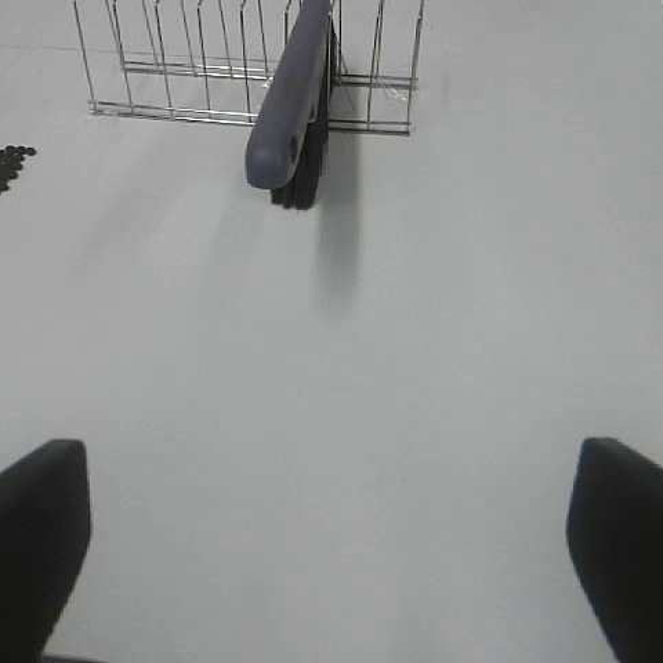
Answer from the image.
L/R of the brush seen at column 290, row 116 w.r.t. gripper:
Left.
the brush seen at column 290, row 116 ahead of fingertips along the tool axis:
0.335 m.
